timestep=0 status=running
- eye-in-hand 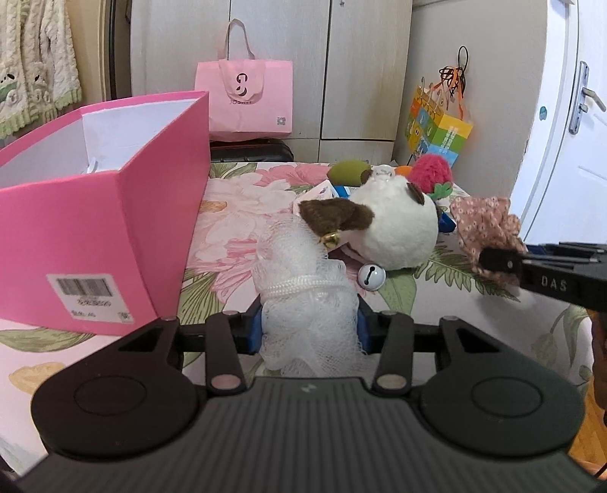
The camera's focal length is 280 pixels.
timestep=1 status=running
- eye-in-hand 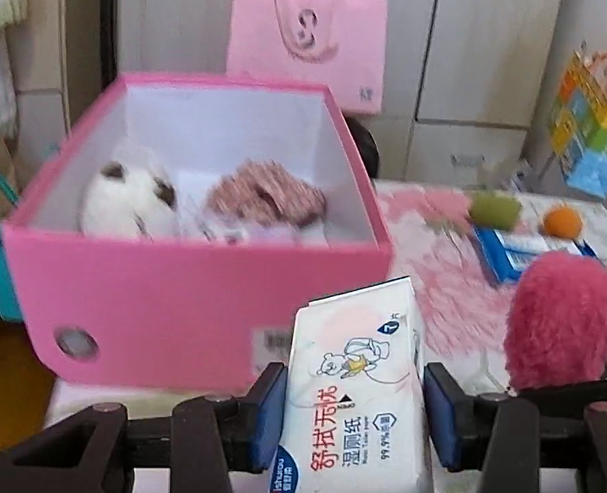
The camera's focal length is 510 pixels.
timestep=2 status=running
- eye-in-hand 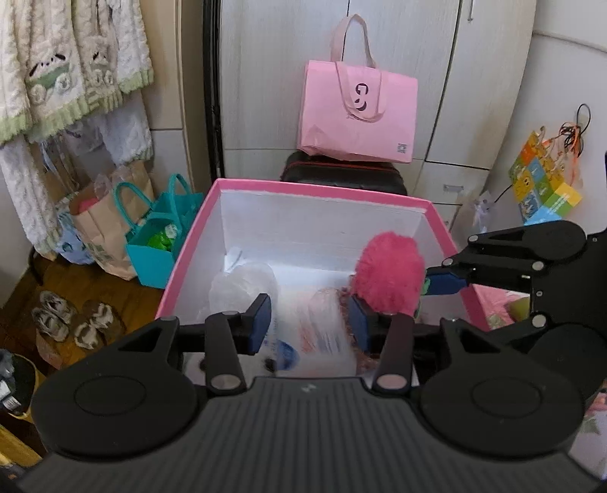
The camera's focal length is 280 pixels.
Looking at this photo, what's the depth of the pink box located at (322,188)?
246 mm.
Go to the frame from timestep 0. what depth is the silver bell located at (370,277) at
198 mm.
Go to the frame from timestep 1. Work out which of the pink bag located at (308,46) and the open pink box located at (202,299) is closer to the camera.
The open pink box.
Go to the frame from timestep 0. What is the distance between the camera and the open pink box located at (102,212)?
97 mm.
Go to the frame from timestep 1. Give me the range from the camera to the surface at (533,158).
1262 mm.
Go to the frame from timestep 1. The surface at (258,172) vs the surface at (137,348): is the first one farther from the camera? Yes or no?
Yes.
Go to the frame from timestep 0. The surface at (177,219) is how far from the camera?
192 mm.
